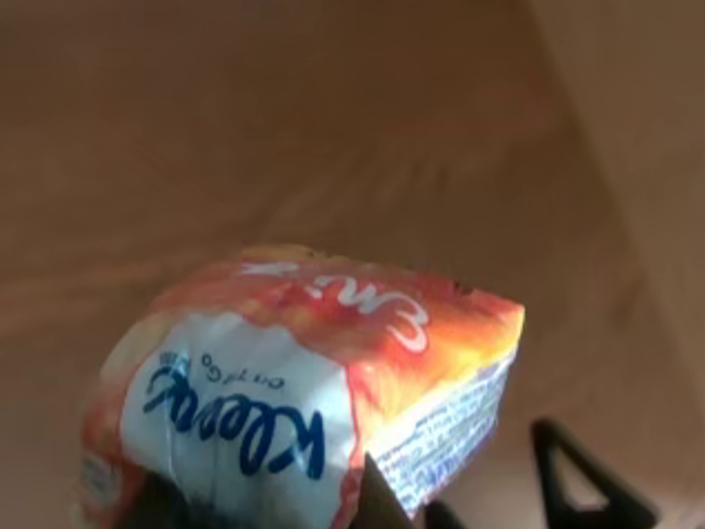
Compute the depth of the spot at (468, 178) in camera coordinates.
Approx. 0.749 m
Compute the depth of the spot at (392, 403) in camera coordinates.
Approx. 0.092 m
Compute the depth of the spot at (488, 147) in camera coordinates.
Approx. 0.785 m
